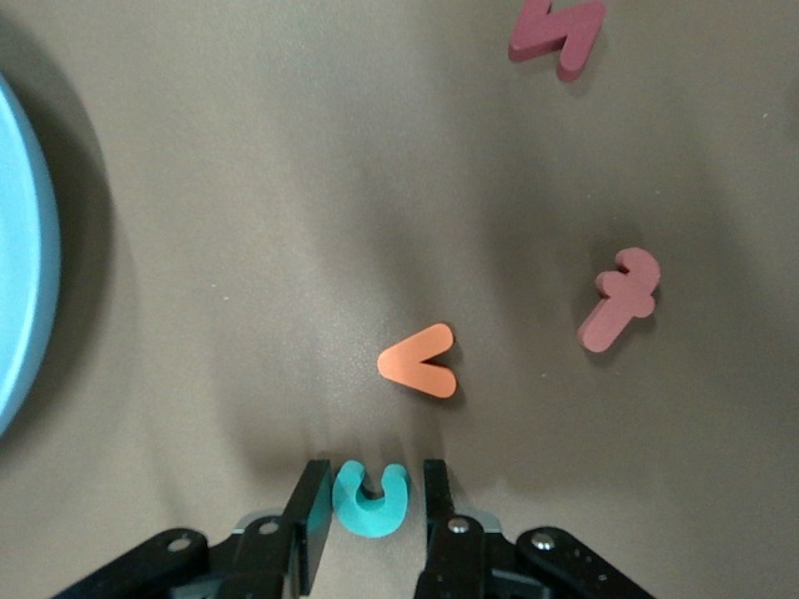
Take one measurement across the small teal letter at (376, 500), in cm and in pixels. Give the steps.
Actual span ≈ 2.4 cm
Opposite edges: (333, 496), (409, 503)
Span in the image = √((409 − 333)² + (503 − 496)²) = 76 px
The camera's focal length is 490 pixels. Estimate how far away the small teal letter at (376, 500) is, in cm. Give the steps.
Depth = focal length × actual span ÷ span in the image = 490 × 2.4 ÷ 76 = 15.5 cm
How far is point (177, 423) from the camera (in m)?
0.165
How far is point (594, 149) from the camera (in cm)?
15.2
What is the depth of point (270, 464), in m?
0.162
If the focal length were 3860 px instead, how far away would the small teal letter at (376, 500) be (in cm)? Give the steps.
Depth = focal length × actual span ÷ span in the image = 3860 × 2.4 ÷ 76 = 121.9 cm
